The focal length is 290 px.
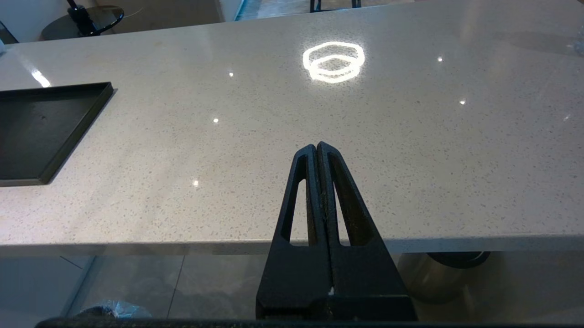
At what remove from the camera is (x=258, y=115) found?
0.477 meters

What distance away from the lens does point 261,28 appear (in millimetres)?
682

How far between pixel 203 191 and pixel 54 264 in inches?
38.75

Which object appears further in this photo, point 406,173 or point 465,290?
point 465,290

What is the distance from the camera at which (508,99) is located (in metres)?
0.433

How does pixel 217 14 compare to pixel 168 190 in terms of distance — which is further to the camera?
pixel 217 14

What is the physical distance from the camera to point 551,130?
15.16 inches

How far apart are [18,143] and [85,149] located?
13.2 cm

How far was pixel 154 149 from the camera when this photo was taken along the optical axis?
1.484ft

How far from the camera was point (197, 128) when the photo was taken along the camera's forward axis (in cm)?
47.5

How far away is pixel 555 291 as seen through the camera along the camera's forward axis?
0.666 m

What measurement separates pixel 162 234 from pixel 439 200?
32.9cm

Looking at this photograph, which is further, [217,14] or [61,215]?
[217,14]

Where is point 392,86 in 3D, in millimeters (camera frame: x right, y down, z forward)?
(165, -131, 487)

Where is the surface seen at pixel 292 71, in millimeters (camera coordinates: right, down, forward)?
(-2, -177, 553)

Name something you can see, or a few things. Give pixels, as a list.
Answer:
- black ring (461, 261)

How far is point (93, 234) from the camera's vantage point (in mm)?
364

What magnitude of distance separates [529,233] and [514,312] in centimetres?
69.8
